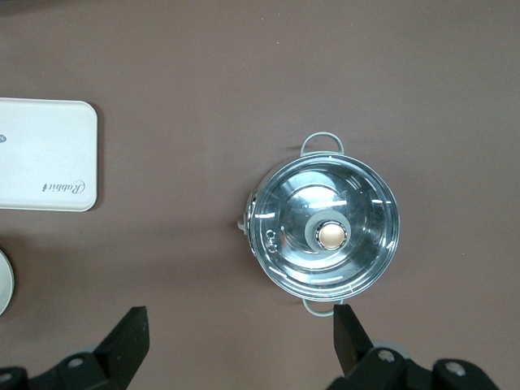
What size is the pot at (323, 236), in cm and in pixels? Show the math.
Physical span ≈ 24.6 cm
Edge pixels: (270, 278), (376, 173)
Span in the image = √((376 - 270)² + (278 - 173)²) = 149 px
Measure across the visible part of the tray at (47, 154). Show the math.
Physical span ≈ 22.0 cm
Edge pixels: (47, 209), (49, 99)
Span in the image = √((49 - 47)² + (209 - 99)²) = 110 px
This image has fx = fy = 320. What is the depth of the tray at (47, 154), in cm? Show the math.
Distance from the camera = focal length × physical span / span in the image = 320 × 22.0 / 110 = 64.0 cm
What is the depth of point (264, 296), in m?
0.657
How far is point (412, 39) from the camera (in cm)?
61.6
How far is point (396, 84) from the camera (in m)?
0.623
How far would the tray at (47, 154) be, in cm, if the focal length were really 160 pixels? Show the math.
Distance from the camera = focal length × physical span / span in the image = 160 × 22.0 / 110 = 32.0 cm
